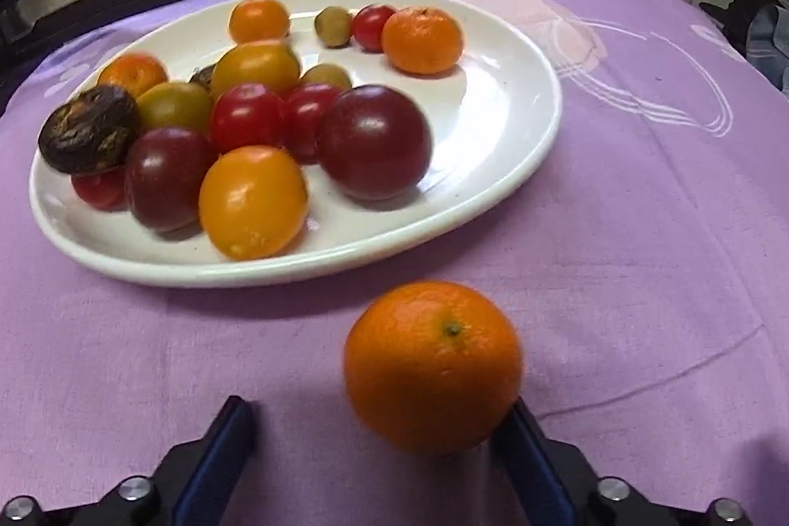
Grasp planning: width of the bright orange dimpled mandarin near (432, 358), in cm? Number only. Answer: 4.2
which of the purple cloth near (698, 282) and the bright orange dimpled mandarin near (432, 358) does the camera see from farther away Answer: purple cloth
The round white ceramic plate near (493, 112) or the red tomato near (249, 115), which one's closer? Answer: red tomato
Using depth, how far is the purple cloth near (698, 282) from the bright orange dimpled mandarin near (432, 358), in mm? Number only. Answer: 134
